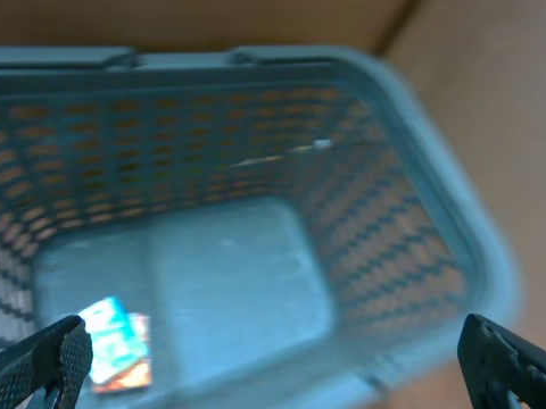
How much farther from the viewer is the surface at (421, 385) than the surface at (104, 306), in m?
Seen from the camera, the surface at (421, 385) lies further off than the surface at (104, 306) by about 0.142 m.
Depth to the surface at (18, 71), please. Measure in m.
The distance between the lens and the surface at (18, 71) is 0.266 m.
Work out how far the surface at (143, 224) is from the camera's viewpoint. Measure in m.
The surface at (143, 224) appears at a camera distance of 0.489 m.
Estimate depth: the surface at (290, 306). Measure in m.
From the lens, the surface at (290, 306) is about 0.495 m away.
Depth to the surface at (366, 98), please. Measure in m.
In camera coordinates, the surface at (366, 98) has a depth of 0.390 m.
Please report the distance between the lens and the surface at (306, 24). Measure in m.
The surface at (306, 24) has a depth from the camera of 0.441 m.
